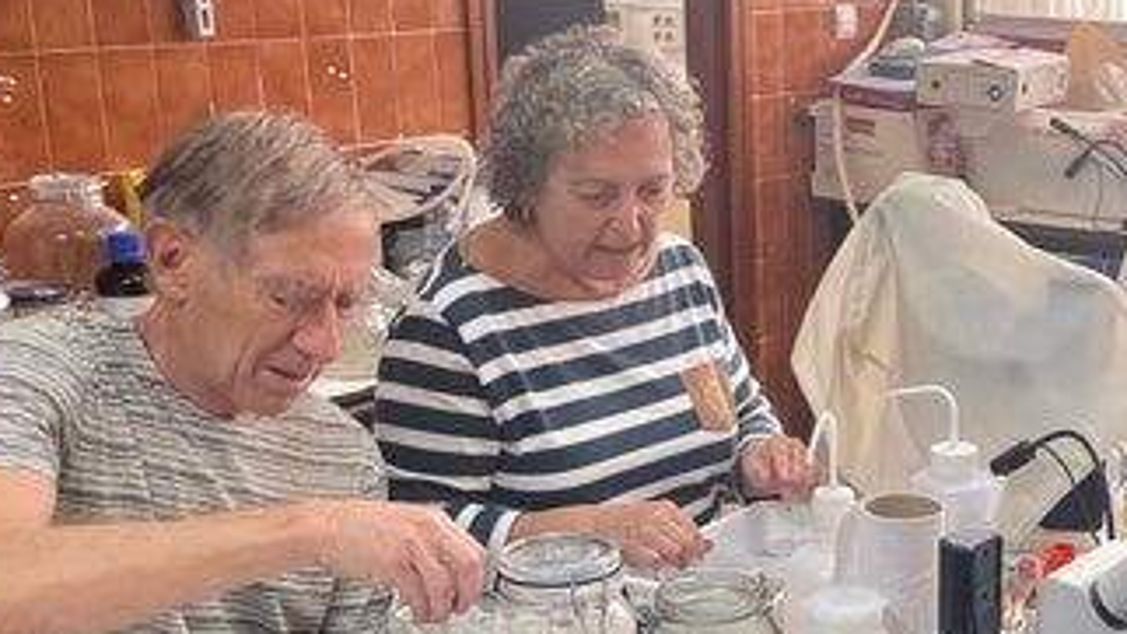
Prompt: Where along the depth axis is the spray bottle with nozzle at (x=957, y=471), counting from the camera? [metres] Just the number.
Response: 2.1

